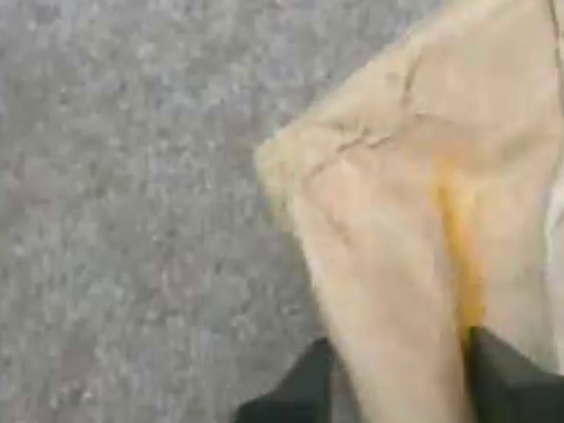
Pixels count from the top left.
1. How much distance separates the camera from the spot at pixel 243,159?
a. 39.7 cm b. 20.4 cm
b
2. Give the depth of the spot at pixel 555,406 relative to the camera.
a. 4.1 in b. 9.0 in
a
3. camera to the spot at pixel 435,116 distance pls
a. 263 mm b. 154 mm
b
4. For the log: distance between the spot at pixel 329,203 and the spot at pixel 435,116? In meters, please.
0.027 m
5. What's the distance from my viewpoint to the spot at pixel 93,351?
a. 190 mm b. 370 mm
a
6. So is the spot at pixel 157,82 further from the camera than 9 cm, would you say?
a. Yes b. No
a
